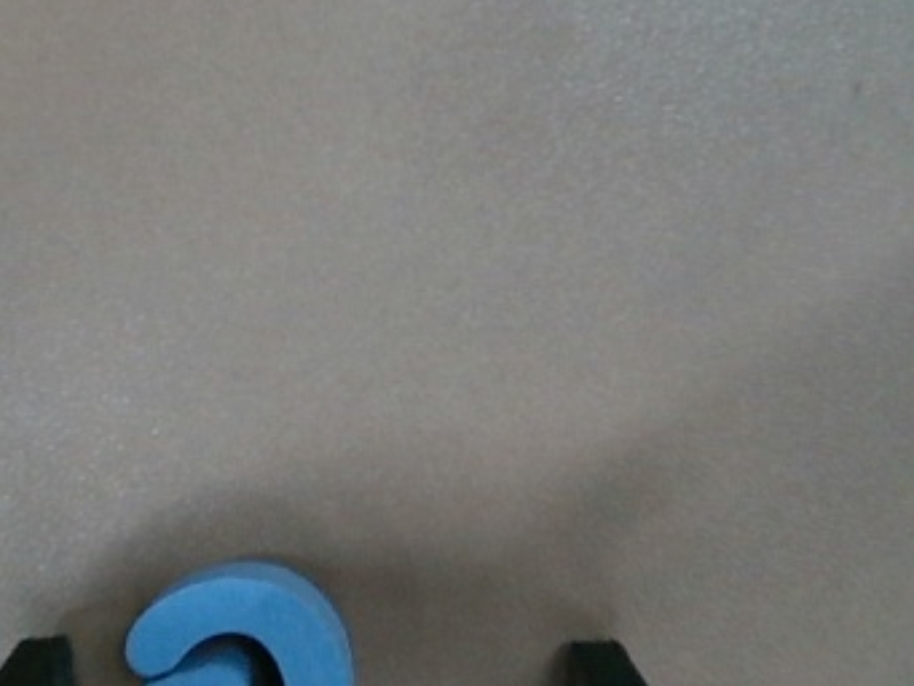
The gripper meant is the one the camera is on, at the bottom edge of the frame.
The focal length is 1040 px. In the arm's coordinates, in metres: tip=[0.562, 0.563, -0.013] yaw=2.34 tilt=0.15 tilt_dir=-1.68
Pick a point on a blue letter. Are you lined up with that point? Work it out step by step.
Blue letter: pixel (239, 681)
Going straight down, the gripper lands at: (321, 668)
Error right in the image ≈ -0.009 m
Error up in the image ≈ 0.006 m
Image right, in the arm's axes = (cos(yaw), sin(yaw)) = (cos(2.34), sin(2.34)) = (-0.696, 0.718)
Image up, in the arm's axes = (-sin(yaw), cos(yaw)) = (-0.718, -0.696)
Move = error right × image right + error up × image up = -0.009 × (-0.696, 0.718) + 0.006 × (-0.718, -0.696) = (0.002, -0.011) m
Target = tip + move = (0.562, 0.563) + (0.002, -0.011) = (0.564, 0.552) m
Distance to move = √(0.002² + (-0.011)²) = 0.011 m
Lined up (within 0.02 m)? 0.011 < 0.02, so yes
